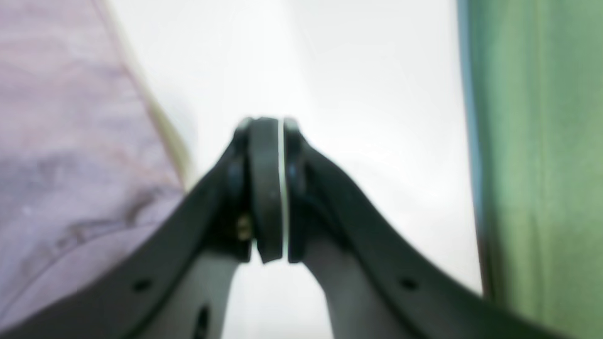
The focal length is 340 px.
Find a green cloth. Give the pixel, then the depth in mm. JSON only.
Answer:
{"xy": [573, 130], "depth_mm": 220}

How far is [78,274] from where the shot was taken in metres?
0.139

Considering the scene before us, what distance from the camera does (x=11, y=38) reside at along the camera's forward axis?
0.126m

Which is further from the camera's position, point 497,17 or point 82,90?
point 497,17

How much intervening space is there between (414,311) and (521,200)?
0.625 ft

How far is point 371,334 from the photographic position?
65mm

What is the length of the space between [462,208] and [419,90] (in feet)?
0.233

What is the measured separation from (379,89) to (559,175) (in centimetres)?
13.0

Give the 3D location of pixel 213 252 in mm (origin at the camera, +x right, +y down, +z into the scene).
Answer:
(-20, 19, 77)

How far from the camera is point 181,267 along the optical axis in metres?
0.062

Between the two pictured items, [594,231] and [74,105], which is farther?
[594,231]

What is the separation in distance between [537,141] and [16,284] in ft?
0.900

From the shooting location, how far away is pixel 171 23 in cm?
14.6

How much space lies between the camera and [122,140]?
13.6 centimetres

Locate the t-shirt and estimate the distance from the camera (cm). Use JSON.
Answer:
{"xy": [2, 130], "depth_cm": 12.2}

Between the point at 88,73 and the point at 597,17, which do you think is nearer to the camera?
the point at 88,73

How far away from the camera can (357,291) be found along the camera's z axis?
0.069 metres

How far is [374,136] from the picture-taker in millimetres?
181

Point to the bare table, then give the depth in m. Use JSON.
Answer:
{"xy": [328, 54], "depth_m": 0.171}

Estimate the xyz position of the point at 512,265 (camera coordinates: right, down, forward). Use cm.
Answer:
(12.3, 5.7, 21.1)
